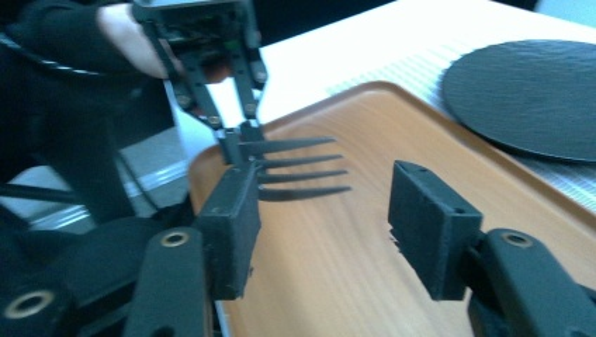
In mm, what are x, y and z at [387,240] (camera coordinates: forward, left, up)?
(240, -71, -57)

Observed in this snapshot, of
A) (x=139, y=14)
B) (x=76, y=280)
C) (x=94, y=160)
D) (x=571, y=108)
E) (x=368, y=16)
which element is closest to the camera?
(x=139, y=14)

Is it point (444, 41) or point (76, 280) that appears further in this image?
point (444, 41)

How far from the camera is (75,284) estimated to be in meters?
0.242

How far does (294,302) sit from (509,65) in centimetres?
36.2

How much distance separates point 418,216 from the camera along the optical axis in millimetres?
88

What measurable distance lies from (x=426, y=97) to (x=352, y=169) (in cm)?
14.5

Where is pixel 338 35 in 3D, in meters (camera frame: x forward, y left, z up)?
(0.511, -0.068, 0.222)

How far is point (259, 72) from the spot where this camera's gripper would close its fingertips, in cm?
12.0

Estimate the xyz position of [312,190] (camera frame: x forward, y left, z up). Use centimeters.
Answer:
(29.0, -1.4, -2.1)

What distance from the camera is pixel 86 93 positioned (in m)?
0.292

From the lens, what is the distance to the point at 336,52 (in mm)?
474

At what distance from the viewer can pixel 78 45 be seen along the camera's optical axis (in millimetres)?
257

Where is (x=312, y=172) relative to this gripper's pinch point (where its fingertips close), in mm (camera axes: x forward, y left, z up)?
(194, -6, 3)

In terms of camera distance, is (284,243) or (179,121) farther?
(179,121)

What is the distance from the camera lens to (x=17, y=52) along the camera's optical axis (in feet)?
0.874

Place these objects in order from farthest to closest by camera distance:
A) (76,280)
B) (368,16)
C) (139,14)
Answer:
(368,16) → (76,280) → (139,14)

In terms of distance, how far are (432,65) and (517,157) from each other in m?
0.185

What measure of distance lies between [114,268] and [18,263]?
0.437 feet

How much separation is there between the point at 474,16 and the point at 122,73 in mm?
503

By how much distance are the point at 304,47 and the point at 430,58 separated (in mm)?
199

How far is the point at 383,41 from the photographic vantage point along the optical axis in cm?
46.9

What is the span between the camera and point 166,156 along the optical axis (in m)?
1.521

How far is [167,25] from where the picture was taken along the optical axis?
0.610 feet

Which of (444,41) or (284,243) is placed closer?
(284,243)

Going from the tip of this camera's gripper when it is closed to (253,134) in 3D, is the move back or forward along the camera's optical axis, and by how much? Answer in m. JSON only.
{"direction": "forward", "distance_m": 0.090}

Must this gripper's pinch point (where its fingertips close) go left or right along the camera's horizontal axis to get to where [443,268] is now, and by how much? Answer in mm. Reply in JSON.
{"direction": "right", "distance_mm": 29}
